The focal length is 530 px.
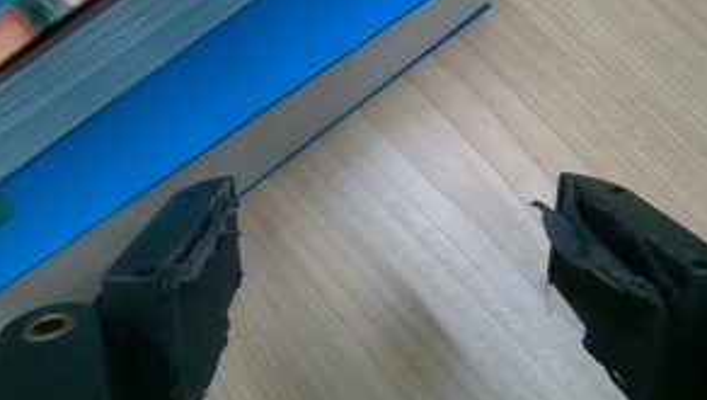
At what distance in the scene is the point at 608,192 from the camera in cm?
8.8

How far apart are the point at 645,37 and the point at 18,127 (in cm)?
18.7

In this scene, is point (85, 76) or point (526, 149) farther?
point (526, 149)

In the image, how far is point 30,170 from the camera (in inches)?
3.60

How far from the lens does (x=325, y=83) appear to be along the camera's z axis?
117 mm

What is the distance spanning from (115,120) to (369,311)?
7.1 cm

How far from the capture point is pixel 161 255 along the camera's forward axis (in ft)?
0.22

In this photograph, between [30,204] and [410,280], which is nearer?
[30,204]

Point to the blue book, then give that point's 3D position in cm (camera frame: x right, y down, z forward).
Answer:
(207, 64), at (-3.0, -2.8, 10.6)

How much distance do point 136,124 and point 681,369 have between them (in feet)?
0.31

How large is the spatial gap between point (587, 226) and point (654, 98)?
4.15 inches

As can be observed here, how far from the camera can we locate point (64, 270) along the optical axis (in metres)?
0.09

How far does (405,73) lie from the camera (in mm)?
156

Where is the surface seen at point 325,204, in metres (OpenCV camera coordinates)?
(-0.007, 0.001, 0.136)

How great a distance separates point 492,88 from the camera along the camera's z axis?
15.9cm

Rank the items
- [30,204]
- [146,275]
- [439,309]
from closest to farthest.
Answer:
[146,275] → [30,204] → [439,309]

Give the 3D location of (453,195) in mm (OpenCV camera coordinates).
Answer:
(27, -1, 143)

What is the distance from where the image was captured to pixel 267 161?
12.9cm
